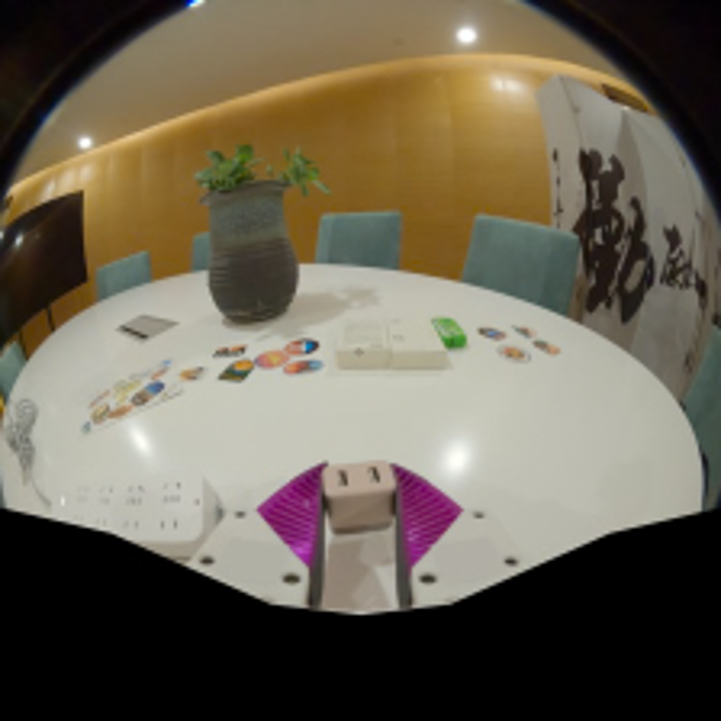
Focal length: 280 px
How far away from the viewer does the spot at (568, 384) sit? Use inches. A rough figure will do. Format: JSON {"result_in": 13}
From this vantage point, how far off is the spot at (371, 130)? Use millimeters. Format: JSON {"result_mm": 1926}
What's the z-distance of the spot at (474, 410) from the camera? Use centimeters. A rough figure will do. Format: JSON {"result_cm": 29}
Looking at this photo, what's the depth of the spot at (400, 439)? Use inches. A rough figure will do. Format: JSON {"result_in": 10}
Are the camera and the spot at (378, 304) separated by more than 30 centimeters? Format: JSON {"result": true}
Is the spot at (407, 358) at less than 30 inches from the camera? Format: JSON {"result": true}
